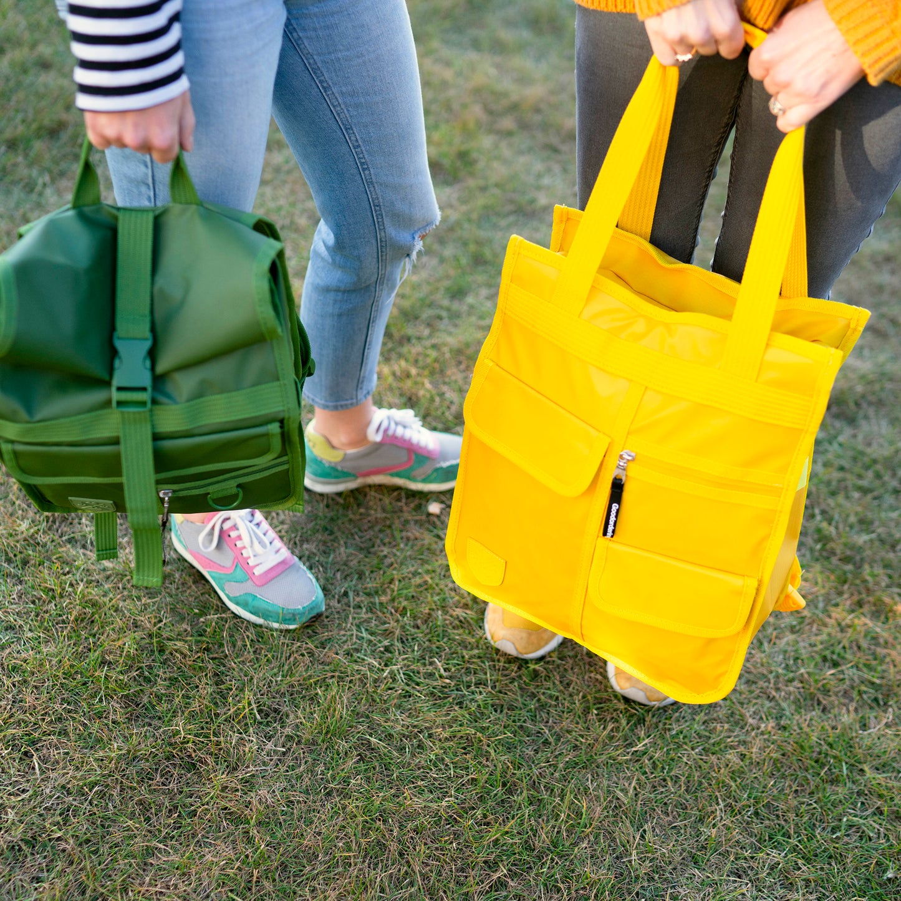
Q: Report the depth value at the sneaker at pixel x=385, y=456.
A: 6.1 ft.
Q: Depth of the yellow sneaker at pixel x=518, y=635 minus depth of the green webbing strap at pixel x=137, y=390?
A: 1.2 ft.
Q: Report the depth value at pixel x=770, y=256.
A: 4.2 ft.
Q: Find which of pixel x=53, y=186 and pixel x=371, y=30 lies farther from the camera.
A: Pixel x=53, y=186.
Q: Distance between the green plastic buckle at pixel x=131, y=373 and the yellow sneaker at pixel x=518, y=635 please
A: 2.2 ft.
Q: Work out how far the green plastic buckle is from the camera's viewpoint.
A: 4.2 ft.
Q: Say the depth of pixel x=317, y=33.
A: 4.5 ft.
